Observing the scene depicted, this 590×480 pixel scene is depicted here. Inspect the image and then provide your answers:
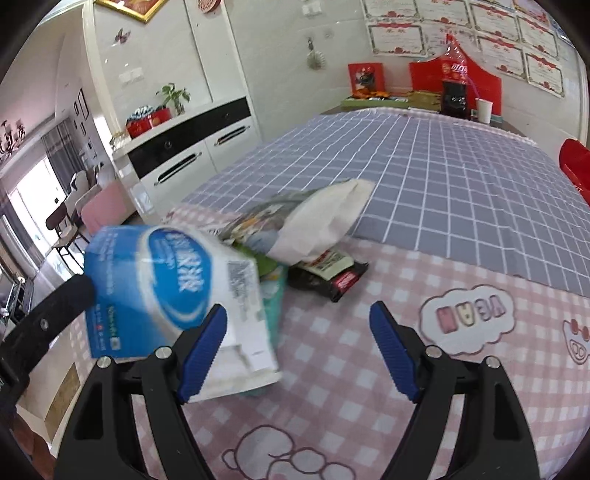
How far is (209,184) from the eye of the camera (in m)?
0.410

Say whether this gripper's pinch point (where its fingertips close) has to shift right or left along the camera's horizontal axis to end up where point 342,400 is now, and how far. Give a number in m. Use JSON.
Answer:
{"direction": "right", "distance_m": 0.027}

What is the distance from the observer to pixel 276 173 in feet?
1.239

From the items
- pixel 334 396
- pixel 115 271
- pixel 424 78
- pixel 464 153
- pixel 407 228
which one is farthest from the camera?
pixel 424 78

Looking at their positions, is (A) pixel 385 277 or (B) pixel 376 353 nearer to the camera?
(B) pixel 376 353

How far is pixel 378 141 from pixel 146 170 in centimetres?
97.2

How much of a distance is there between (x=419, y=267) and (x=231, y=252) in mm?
155

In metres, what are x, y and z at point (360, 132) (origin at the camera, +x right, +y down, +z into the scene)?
(0.153, -0.279, 0.488)

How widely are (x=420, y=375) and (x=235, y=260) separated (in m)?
0.126

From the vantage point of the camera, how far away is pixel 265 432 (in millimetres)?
108

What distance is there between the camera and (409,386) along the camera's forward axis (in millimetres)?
62

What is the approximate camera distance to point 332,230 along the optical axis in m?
0.166

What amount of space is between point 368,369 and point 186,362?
11.4 centimetres

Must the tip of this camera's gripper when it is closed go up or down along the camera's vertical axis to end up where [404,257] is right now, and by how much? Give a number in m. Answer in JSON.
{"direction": "up", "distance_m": 0.027}

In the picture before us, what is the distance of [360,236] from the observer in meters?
0.223

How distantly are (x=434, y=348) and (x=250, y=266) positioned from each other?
120mm

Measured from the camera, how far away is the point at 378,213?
244mm

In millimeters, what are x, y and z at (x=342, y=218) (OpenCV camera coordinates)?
(34, -22, 167)

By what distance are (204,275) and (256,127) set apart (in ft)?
4.957

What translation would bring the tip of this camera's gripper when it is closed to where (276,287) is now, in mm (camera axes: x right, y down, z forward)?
(-18, -5, 46)

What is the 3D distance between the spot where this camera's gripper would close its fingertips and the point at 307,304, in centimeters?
5.0

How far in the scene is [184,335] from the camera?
0.268ft

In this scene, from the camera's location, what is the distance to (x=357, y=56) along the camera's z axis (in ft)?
2.647

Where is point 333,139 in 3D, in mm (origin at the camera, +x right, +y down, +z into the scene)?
(81, -238, 463)

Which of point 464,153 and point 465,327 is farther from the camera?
point 464,153

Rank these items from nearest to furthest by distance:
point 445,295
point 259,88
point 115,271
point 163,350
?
1. point 163,350
2. point 115,271
3. point 445,295
4. point 259,88

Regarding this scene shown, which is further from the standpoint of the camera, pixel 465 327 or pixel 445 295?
pixel 445 295
